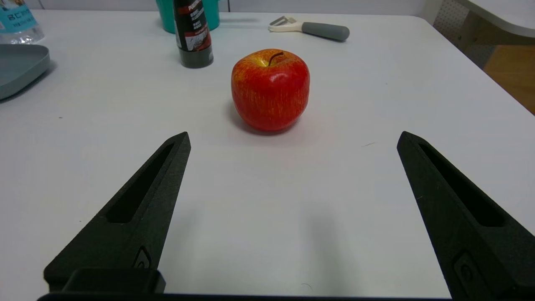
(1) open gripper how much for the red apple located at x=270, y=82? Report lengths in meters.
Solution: 0.07 m, roughly.
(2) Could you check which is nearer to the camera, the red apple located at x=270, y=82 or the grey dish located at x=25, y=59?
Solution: The red apple is nearer.
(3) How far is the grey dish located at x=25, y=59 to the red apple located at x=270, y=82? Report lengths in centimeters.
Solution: Roughly 40 cm in a straight line.
